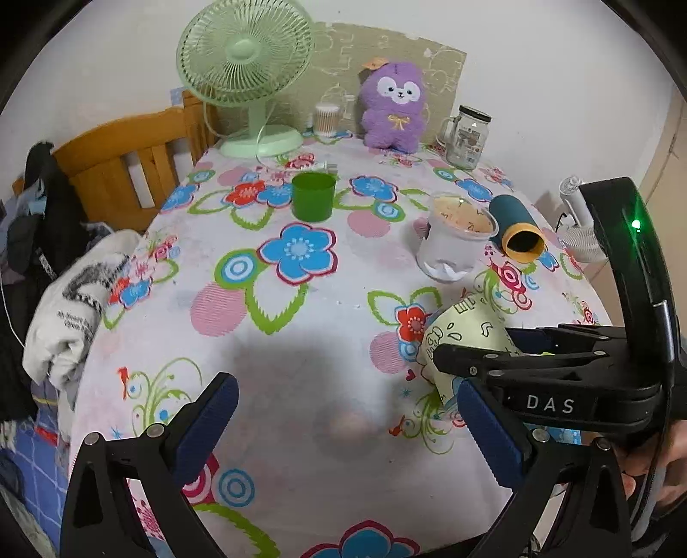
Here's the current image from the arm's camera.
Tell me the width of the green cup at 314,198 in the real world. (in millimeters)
Approximately 50 millimetres
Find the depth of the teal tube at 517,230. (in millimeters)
Approximately 280 millimetres
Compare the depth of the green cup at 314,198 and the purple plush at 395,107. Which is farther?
The purple plush
